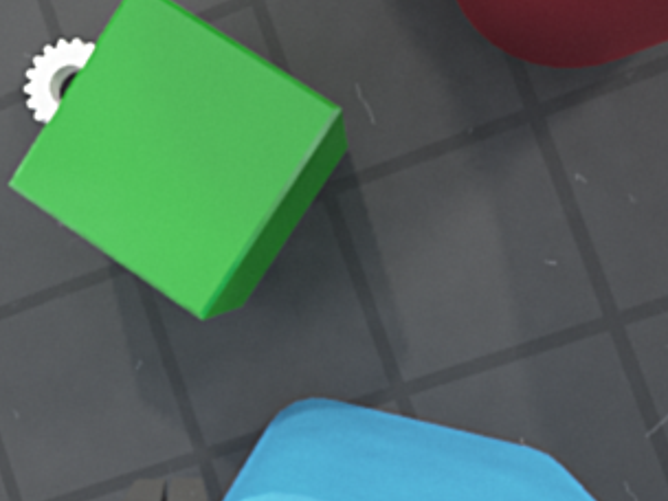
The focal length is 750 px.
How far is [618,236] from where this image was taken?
19.8 cm

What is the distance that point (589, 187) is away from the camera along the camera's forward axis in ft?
0.652

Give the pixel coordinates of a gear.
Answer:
(53, 75)

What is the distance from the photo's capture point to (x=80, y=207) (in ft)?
0.499

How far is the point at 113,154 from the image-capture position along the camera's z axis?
0.498 ft

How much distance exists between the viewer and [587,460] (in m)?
0.198

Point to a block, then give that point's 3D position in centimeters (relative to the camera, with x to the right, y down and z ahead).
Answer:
[183, 154], at (-3.1, -2.0, 15.1)

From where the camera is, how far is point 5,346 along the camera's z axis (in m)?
0.205

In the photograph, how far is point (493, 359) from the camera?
0.199m
